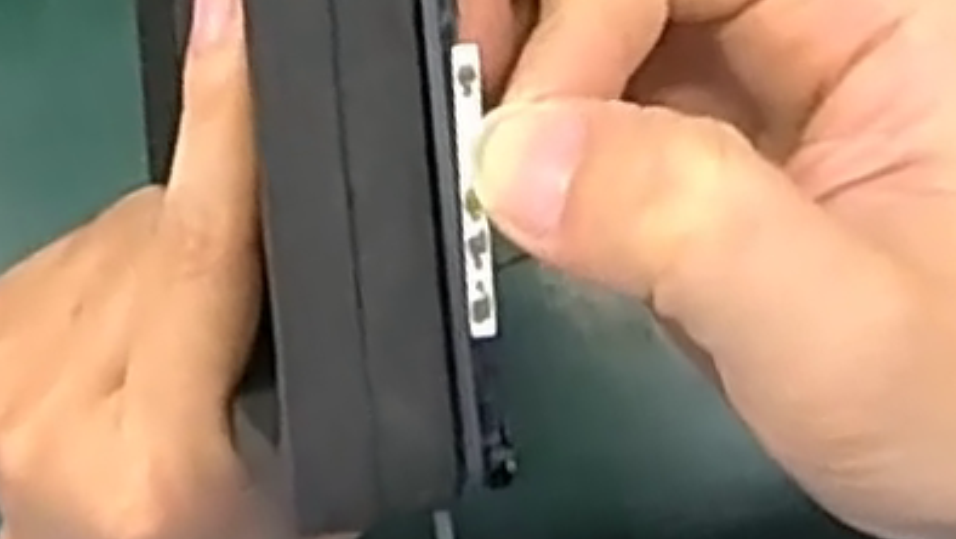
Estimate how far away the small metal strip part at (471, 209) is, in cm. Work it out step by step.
Edge pixels: (465, 42), (483, 342)
Physical size: about 3.9 cm
Size in pixels = sqrt((483 - 465)^2 + (342 - 42)^2) = 301 px
Focal length: about 1530 px
Depth = focal length * physical size / size in pixels = 1530 * 3.9 / 301 = 19.8 cm
